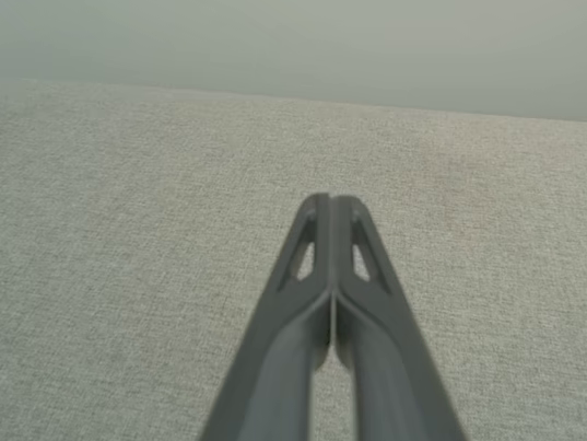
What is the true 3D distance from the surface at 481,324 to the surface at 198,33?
0.553 meters
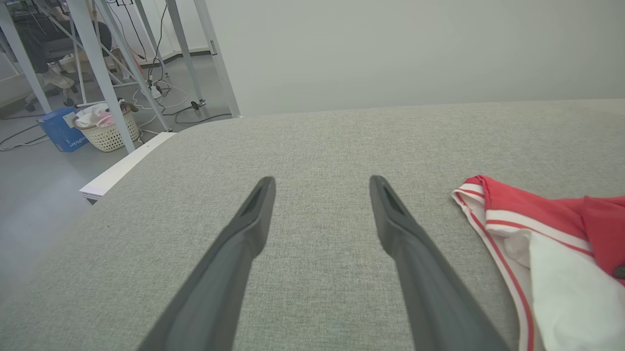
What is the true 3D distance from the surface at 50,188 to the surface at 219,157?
1.329 meters
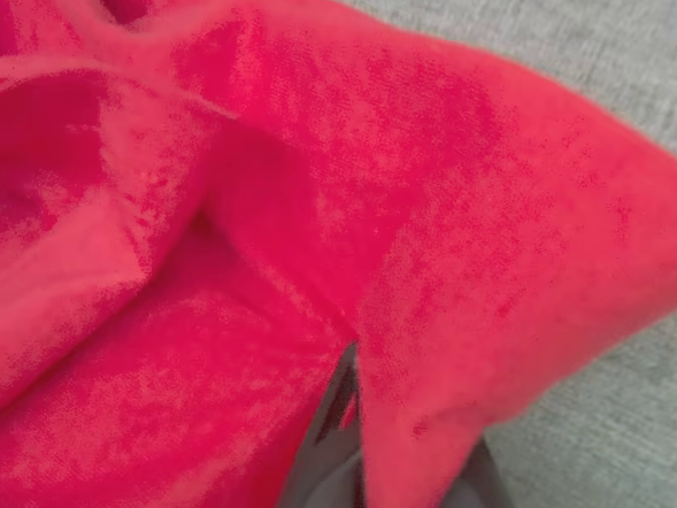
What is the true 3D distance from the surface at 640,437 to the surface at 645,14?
0.075 meters
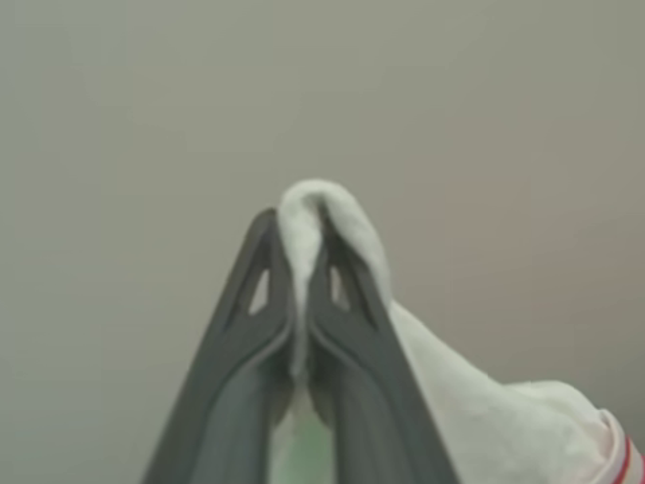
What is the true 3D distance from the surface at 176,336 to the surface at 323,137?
0.148 meters
